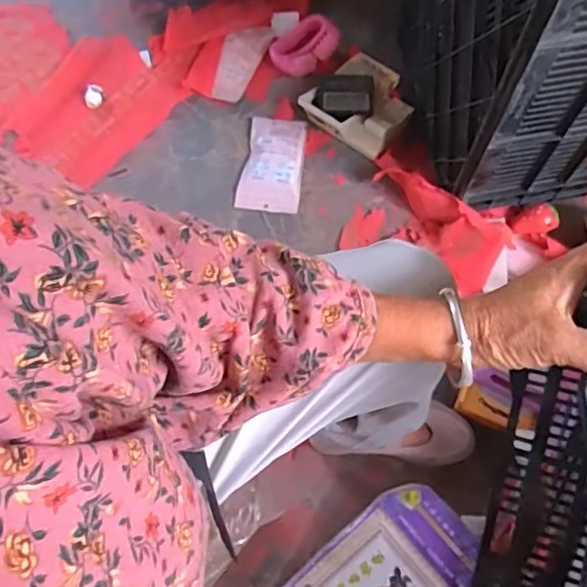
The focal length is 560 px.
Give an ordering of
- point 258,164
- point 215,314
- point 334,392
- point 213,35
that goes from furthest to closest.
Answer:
point 213,35 > point 258,164 > point 334,392 > point 215,314

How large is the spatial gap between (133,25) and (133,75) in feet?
0.498

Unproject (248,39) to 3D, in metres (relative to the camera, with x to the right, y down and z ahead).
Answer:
(-0.092, -0.520, 1.143)

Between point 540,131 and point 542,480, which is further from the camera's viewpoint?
point 540,131

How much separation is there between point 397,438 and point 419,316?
1.475ft

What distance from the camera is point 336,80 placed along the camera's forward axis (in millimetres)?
1047

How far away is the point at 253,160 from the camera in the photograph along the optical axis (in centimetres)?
100.6

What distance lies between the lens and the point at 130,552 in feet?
0.778

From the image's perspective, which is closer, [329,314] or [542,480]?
[329,314]

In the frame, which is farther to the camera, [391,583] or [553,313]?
[391,583]

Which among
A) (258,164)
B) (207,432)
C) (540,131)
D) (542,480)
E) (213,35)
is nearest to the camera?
(207,432)

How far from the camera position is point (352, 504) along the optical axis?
2.670 feet

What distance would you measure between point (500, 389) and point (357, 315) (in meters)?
0.564

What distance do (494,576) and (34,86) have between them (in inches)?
47.07

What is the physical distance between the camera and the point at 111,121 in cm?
106.5

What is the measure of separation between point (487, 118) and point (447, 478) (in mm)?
518

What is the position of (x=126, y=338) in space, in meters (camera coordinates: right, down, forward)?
(-0.077, 0.021, 0.259)

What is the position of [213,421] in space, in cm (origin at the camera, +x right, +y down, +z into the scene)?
(-4.9, 7.7, 34.2)

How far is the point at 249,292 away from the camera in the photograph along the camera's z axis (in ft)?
1.080

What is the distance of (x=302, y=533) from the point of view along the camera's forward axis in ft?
2.619

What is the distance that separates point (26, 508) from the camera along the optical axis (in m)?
0.184

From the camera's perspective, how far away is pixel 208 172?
1032mm

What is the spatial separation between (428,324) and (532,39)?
433 millimetres
